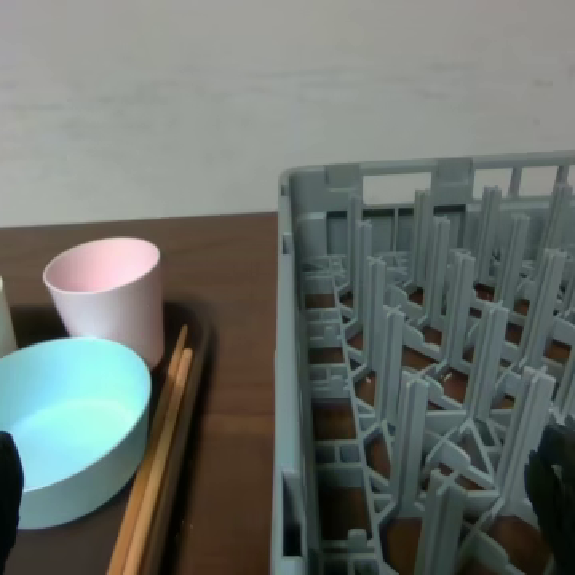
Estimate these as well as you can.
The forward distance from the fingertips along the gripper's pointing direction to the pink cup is 26.5 cm.
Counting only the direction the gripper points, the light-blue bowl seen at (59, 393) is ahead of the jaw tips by 20.3 cm.
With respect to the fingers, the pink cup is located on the left.
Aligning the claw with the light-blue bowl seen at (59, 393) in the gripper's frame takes 13.5 cm to the left and 13.2 cm down.
